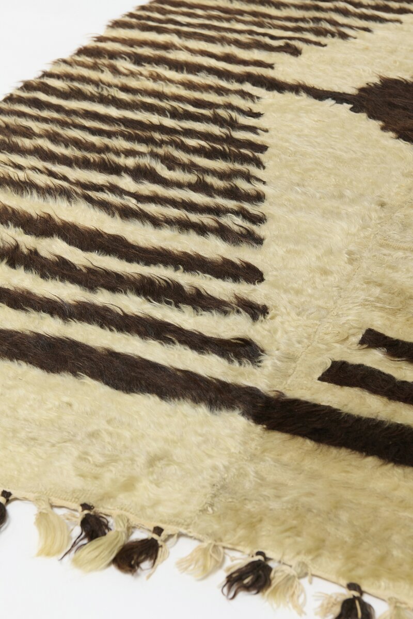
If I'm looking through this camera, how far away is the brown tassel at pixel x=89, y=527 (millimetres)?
1391 mm
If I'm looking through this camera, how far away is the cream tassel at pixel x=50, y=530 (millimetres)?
1395 mm
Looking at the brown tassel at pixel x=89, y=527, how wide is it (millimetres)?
32 mm
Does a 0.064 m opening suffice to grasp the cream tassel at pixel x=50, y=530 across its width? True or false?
True
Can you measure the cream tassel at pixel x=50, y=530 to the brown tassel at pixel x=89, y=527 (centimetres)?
4.8 cm
